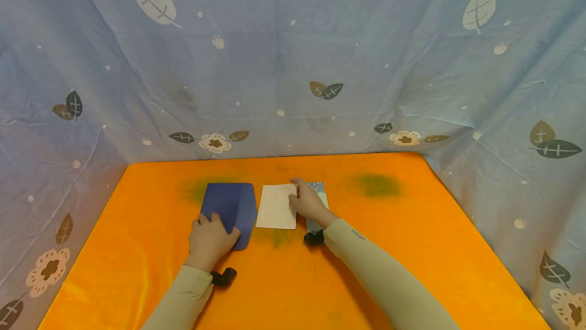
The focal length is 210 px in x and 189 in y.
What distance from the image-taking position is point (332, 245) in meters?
0.457

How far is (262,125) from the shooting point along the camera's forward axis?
621 millimetres

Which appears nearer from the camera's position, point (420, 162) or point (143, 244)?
point (143, 244)

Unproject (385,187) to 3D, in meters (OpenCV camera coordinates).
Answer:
(0.291, 0.077, 0.664)

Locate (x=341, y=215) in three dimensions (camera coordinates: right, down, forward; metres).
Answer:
(0.137, 0.156, 0.594)

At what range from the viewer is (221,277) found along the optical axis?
440 millimetres

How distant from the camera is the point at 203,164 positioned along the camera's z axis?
70.0cm

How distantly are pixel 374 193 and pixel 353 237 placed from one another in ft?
0.836

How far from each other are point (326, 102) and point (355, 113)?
4.21 inches

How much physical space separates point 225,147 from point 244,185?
0.150 meters

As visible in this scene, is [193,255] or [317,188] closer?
[193,255]

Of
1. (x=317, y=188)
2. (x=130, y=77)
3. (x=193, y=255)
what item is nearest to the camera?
(x=193, y=255)

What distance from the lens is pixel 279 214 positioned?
1.883 feet

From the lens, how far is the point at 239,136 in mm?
644

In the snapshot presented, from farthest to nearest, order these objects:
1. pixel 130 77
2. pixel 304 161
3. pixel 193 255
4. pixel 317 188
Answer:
pixel 304 161
pixel 317 188
pixel 130 77
pixel 193 255

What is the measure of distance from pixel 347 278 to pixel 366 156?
44.0cm

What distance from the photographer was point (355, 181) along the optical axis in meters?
0.676

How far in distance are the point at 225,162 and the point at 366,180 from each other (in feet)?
1.514

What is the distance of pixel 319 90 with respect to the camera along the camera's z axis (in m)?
0.541

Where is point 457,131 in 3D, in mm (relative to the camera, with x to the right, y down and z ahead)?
(485, -111, 627)

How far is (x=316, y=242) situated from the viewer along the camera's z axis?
1.679 ft

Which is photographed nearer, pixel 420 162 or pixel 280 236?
pixel 280 236

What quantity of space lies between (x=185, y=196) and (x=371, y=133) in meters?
0.606
